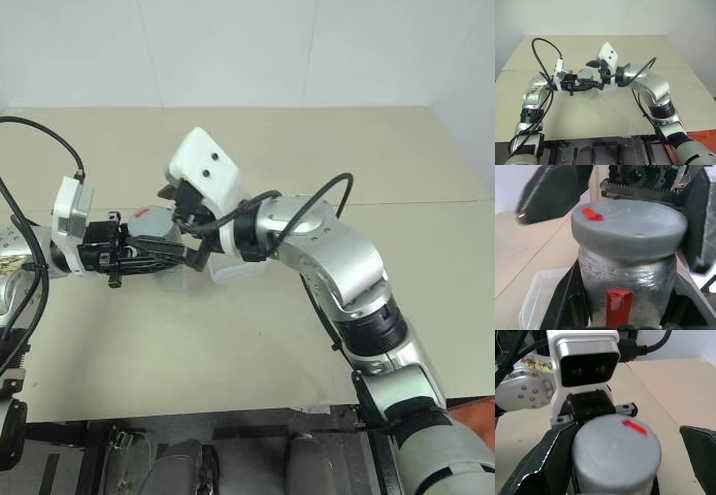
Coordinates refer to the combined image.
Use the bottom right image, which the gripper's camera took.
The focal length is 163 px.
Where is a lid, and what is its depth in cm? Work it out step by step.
Position in the image: (616, 452)
Edge pixels: (573, 458), (660, 448)
Apparent span = √((660 − 573)² + (458 − 448)²) = 88 px
Physical span ≈ 4.6 cm
Distance = focal length × physical span / apparent span = 163 × 4.6 / 88 = 8.5 cm
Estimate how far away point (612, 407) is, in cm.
13.5
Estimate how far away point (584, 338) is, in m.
0.10
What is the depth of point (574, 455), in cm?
8.1
